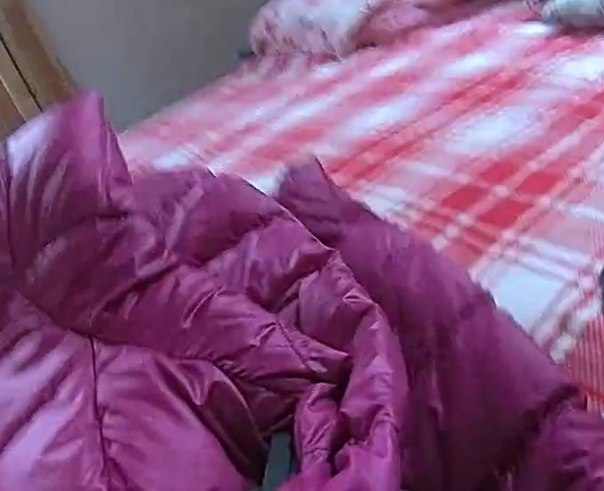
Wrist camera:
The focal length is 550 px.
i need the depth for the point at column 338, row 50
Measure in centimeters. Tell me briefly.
99.0 cm, roughly.
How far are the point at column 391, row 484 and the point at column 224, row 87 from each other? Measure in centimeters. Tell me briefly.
approx 125.4 cm
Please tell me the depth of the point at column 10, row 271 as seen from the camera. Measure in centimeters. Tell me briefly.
Looks like 16.5 cm.
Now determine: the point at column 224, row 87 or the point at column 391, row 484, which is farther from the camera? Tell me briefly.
Farther: the point at column 224, row 87
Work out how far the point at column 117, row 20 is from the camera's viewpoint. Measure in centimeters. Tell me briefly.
Depth: 198.7 cm.
